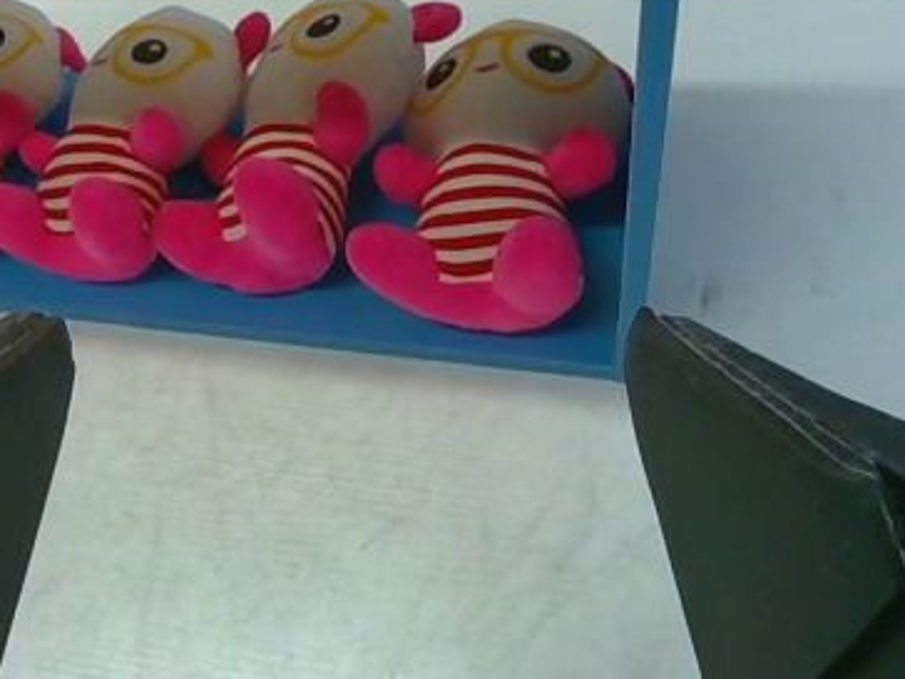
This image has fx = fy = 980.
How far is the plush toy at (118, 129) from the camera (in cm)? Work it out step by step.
Real span ≈ 17.2 cm
Edge pixels: (42, 266), (185, 10)
Span in the image = sqrt((185 - 42)^2 + (266 - 10)^2) = 293 px
Depth = focal length * real span / span in the image = 980 * 17.2 / 293 = 57.5 cm
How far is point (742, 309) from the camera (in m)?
0.51
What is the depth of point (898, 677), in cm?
7.7
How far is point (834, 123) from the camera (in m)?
0.57
